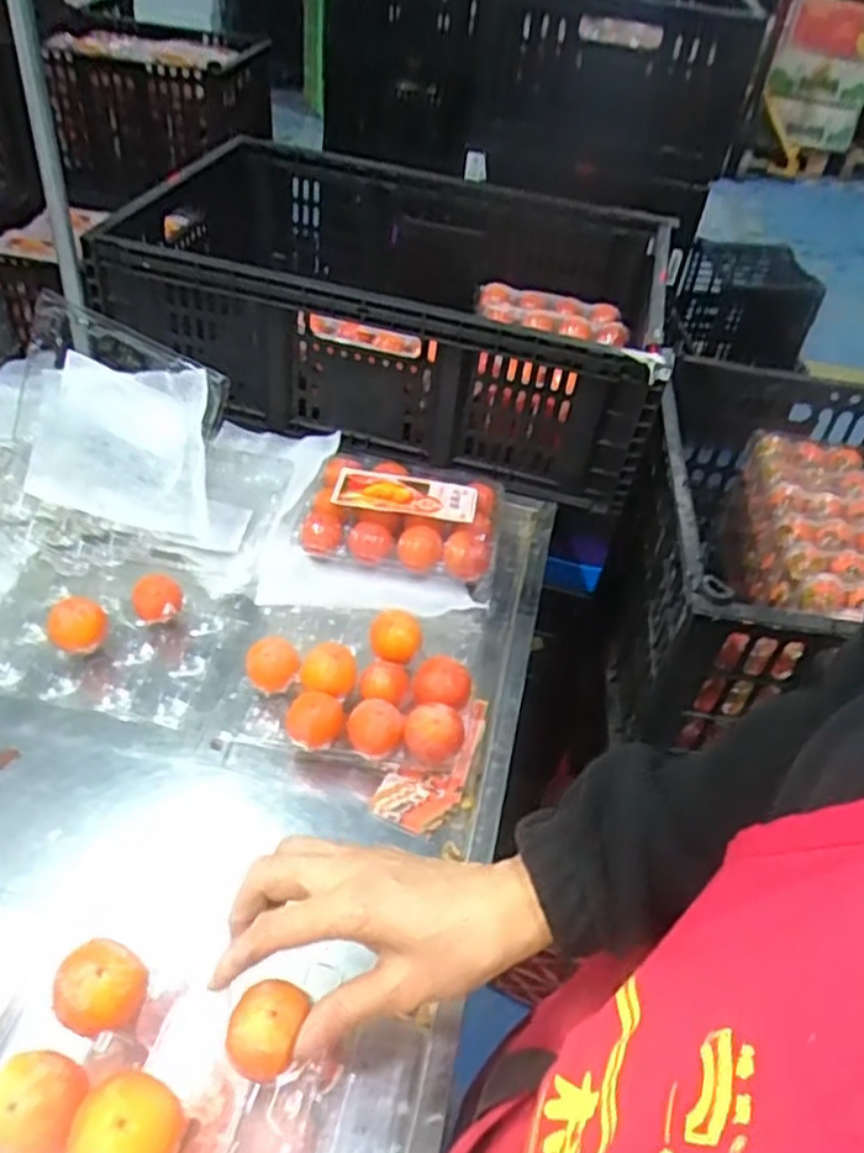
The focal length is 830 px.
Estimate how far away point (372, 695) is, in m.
0.66
